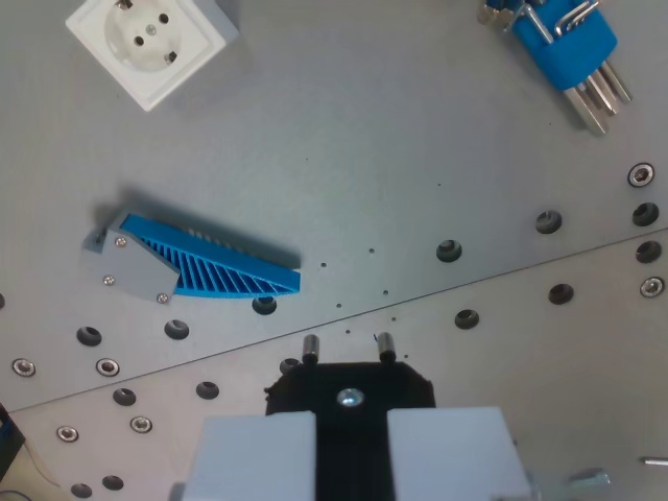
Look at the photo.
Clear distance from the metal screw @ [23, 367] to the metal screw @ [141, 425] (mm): 83
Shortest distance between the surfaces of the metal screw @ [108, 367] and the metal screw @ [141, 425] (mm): 44
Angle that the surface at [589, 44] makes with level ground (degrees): 19
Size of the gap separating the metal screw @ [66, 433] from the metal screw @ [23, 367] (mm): 54
